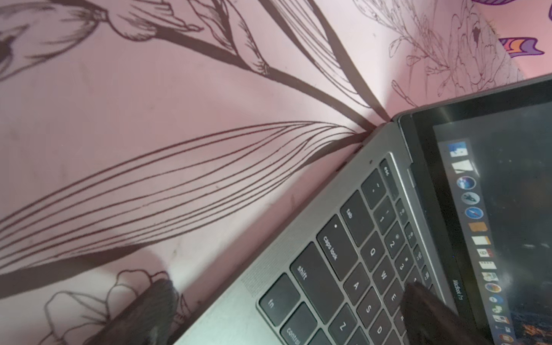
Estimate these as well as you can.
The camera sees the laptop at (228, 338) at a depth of 4 in.
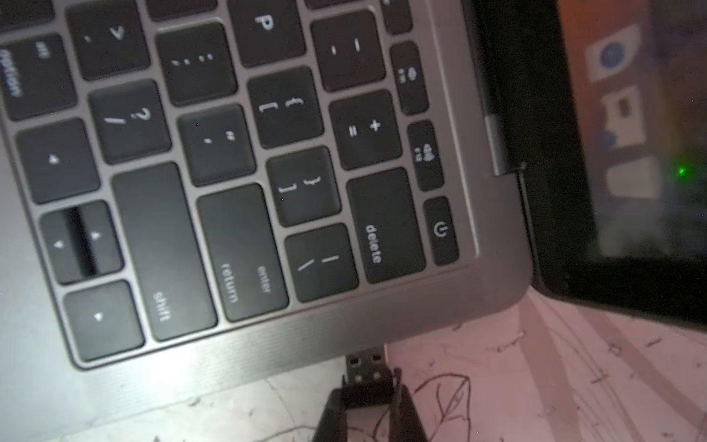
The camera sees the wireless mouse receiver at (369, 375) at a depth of 4 in.
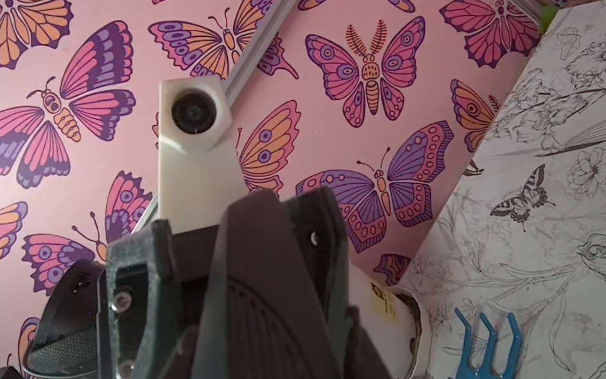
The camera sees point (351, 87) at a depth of 28 in.
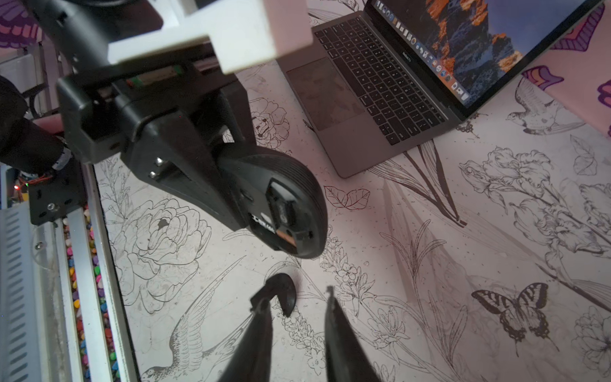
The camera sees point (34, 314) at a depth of 11 in.
